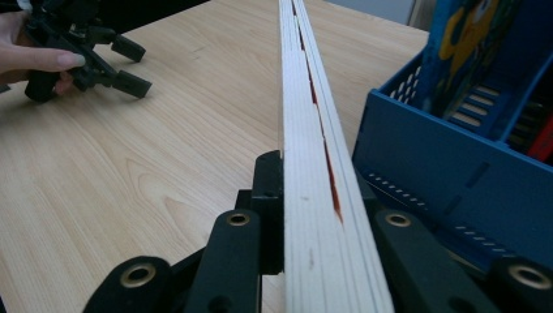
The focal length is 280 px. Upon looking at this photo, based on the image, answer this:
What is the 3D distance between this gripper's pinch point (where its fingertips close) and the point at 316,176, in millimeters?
35

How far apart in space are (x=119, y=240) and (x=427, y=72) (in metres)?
0.270

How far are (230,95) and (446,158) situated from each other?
252 millimetres

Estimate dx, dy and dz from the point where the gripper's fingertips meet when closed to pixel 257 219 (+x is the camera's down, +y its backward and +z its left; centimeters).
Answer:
(1.0, 3.9, 1.4)

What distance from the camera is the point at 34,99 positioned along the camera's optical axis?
345 millimetres

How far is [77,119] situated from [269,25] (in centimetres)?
32.6

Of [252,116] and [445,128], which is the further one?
[252,116]

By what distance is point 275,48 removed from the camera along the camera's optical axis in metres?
0.432

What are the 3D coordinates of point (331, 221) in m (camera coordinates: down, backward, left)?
(0.015, -0.067, -0.013)

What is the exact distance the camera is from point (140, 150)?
297 mm

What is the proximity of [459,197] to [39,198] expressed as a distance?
353mm

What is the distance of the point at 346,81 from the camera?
1.218 ft

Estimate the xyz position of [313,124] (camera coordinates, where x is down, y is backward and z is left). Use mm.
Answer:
(-11, -94, -13)

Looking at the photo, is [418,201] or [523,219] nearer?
[523,219]

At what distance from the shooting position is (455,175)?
189 mm

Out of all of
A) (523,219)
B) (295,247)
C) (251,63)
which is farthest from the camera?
(251,63)

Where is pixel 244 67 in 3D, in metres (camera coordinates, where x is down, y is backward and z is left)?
(-0.126, -0.401, 0.044)

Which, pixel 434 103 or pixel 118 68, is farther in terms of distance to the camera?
pixel 118 68

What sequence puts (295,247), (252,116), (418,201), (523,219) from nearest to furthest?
(295,247) < (523,219) < (418,201) < (252,116)

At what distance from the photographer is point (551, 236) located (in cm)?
16.8

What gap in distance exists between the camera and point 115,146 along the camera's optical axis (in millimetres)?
302

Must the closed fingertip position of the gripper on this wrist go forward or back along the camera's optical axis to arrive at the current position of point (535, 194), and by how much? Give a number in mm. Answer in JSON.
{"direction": "forward", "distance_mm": 47}

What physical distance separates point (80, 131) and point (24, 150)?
56 mm

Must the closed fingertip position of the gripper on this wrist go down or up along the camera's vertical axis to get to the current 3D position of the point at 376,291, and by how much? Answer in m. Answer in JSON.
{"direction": "down", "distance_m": 0.019}

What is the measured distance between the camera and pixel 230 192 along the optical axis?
0.851 feet

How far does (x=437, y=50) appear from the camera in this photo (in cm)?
18.8

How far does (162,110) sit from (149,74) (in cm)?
8.7
